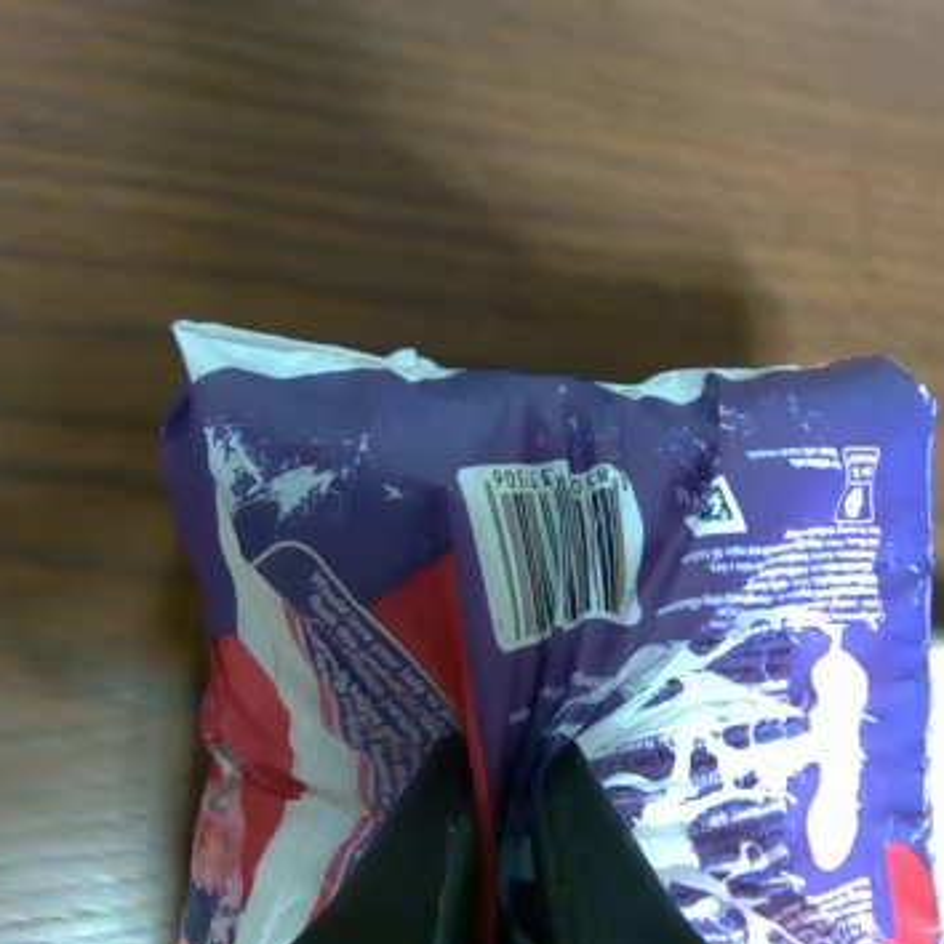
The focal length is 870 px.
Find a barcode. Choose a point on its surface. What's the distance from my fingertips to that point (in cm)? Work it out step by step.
Where the fingertips would meet: at (485, 788), depth: about 9.5 cm
Barcode: at (556, 521), depth: about 9.4 cm
Ahead = object depth - fingertip depth = 9.4 - 9.5 = -0.1 cm
Right of the fingertips: about 0.8 cm
Down from the fingertips: about -2.9 cm
Total distance = sqrt(ahead^2 + right^2 + down^2) = sqrt((-0.1)^2 + 0.8^2 + (-2.9)^2) = 3.0 cm
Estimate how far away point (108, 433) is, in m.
0.146
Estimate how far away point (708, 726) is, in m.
0.104
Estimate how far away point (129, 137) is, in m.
0.150
